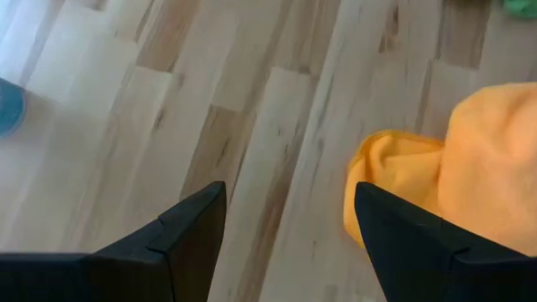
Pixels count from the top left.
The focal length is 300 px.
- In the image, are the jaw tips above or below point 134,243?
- above
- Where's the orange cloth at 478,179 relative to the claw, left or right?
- right
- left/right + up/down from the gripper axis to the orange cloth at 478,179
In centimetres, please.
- 13.7 centimetres to the right, 3.6 centimetres down
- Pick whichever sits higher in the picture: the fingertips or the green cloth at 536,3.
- the green cloth at 536,3
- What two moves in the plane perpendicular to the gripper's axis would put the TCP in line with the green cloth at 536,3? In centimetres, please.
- 22.1 centimetres to the right, 8.5 centimetres up
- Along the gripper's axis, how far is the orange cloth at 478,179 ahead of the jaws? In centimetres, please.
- 8.8 centimetres
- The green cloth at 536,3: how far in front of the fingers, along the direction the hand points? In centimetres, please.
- 18.4 centimetres
